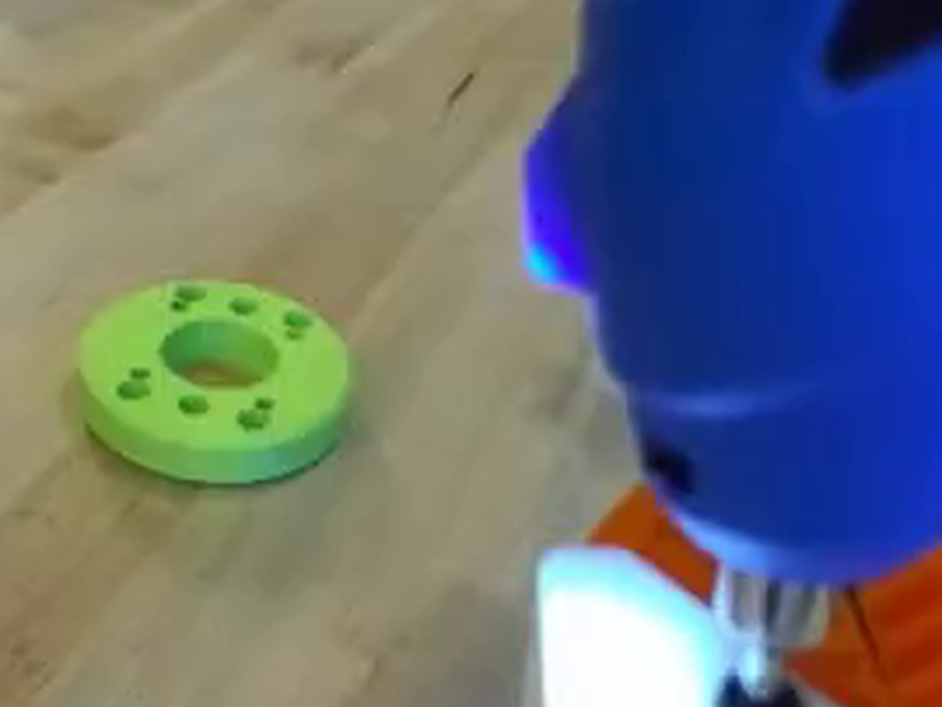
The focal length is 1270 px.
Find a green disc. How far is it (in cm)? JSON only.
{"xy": [218, 372], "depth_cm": 43.1}
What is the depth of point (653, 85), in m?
0.094
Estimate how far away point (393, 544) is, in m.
0.396
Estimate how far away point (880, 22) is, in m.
0.084
